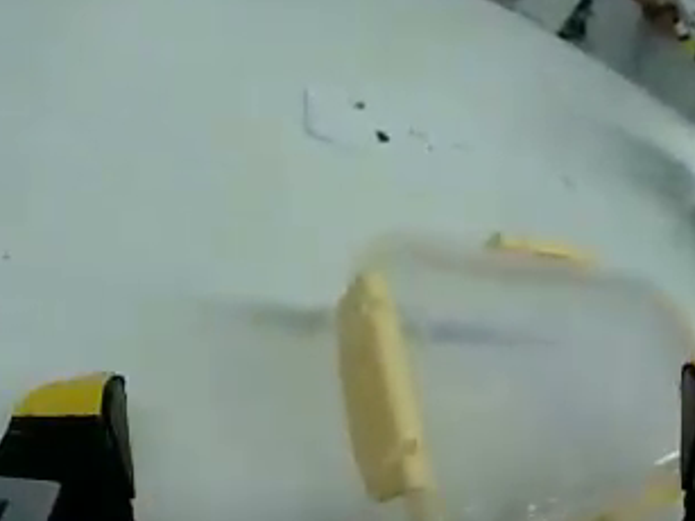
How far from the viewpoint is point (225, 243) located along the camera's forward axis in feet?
0.692

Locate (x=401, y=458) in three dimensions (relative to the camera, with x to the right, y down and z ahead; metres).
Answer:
(0.011, 0.046, 0.104)

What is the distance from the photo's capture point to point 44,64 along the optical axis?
21.8 centimetres

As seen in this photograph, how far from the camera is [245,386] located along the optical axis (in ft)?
0.574

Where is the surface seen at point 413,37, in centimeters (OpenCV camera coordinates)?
(7.0, -24.2, 48.1)

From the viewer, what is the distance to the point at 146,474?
138mm

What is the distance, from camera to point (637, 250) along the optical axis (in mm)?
387

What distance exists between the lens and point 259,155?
25.6 cm

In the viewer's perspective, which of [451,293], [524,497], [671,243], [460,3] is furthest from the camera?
[460,3]

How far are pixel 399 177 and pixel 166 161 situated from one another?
0.476 ft

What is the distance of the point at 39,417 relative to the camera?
85mm

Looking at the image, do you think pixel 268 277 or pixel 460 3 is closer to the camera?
pixel 268 277

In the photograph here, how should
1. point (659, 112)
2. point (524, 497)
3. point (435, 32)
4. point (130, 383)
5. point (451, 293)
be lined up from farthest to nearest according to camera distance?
point (659, 112) > point (435, 32) > point (451, 293) > point (524, 497) > point (130, 383)

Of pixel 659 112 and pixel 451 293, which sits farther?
pixel 659 112

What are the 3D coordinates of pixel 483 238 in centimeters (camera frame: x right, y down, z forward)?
(8.5, -1.2, 29.6)

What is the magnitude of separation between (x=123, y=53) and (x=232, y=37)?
0.092 m

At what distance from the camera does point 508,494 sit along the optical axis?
184 millimetres

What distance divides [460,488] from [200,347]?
0.382 ft

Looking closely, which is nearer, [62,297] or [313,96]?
[62,297]

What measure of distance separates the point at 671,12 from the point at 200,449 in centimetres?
139.6

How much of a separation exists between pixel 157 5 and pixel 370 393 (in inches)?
12.63

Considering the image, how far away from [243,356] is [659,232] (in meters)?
0.458

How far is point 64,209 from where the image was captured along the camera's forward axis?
0.180m
